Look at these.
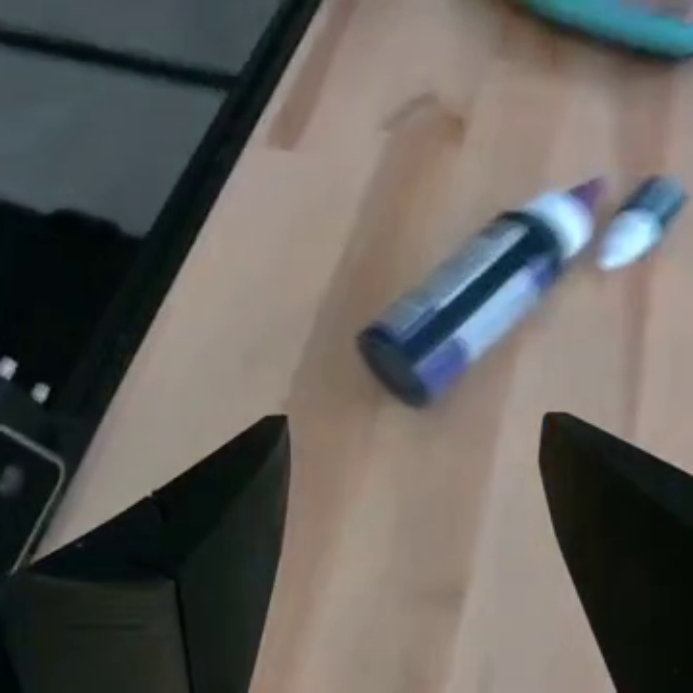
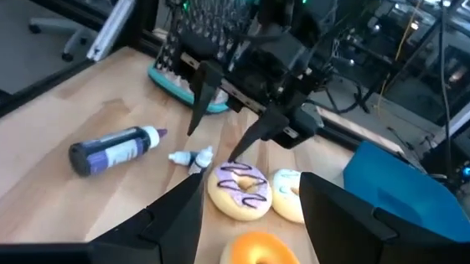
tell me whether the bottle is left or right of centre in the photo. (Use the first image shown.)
right
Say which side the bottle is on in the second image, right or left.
left
